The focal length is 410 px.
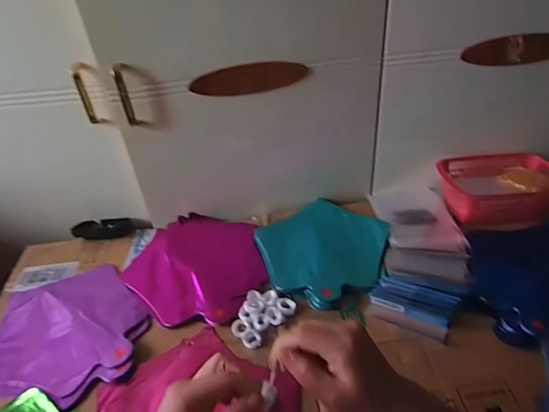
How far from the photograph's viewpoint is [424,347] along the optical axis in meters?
0.586

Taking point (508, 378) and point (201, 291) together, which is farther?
point (201, 291)

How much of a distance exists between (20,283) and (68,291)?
11.5 centimetres

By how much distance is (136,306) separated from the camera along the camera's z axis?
66.7 cm

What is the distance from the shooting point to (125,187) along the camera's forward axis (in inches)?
32.97

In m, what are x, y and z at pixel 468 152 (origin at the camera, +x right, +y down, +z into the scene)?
(0.623, -0.173, 1.307)

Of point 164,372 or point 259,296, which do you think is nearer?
point 164,372

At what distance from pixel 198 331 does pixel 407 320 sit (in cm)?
31.5

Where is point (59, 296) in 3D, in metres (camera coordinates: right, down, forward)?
(-0.369, 0.156, 0.698)

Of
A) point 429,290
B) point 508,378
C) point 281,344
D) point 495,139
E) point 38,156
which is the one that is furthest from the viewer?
point 495,139

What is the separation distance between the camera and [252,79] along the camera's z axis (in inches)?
27.01

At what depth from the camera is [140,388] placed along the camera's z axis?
556 mm

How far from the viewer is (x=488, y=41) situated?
26.41 inches

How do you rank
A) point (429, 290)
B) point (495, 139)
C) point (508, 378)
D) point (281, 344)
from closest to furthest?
1. point (281, 344)
2. point (508, 378)
3. point (429, 290)
4. point (495, 139)

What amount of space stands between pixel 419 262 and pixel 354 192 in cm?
26.5

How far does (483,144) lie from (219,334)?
104.2 centimetres

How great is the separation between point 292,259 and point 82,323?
35.6 cm

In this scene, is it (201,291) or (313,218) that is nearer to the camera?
(201,291)

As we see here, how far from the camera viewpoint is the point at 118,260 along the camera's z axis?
767 mm

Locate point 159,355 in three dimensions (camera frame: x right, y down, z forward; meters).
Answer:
(-0.169, 0.220, 0.599)

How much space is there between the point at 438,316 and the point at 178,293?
40.9cm

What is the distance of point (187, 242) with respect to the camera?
778 mm

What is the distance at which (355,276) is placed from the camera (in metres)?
0.679
